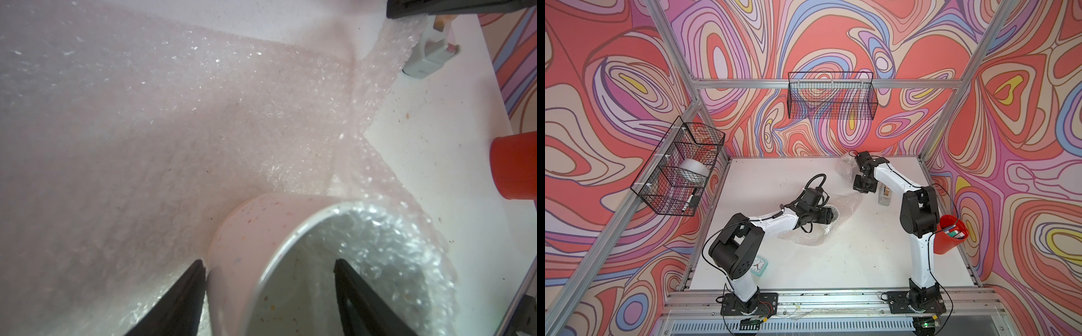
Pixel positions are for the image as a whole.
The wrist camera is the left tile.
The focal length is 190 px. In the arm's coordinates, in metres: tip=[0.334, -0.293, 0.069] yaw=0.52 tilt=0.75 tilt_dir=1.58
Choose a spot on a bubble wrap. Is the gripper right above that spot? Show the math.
Bubble wrap: at (144, 131)
Going straight down, the gripper lands at: (241, 248)
Gap right in the image ≈ -0.067 m
Gap up in the image ≈ 0.075 m
Image right, in the arm's axes = (cos(yaw), sin(yaw)) = (cos(0.52), sin(0.52)) = (0.868, 0.497)
Image up, in the arm's axes = (-sin(yaw), cos(yaw)) = (-0.497, 0.868)
Move = gap right × image right + gap up × image up = -0.067 × (0.868, 0.497) + 0.075 × (-0.497, 0.868) = (-0.095, 0.032) m
Goal = tip + move = (0.334, -0.293) + (-0.095, 0.032) = (0.239, -0.261) m
Length of the move = √((-0.095)² + 0.032²) = 0.100 m
Lined up (within 0.02 m)? 0.100 ≥ 0.02, so no
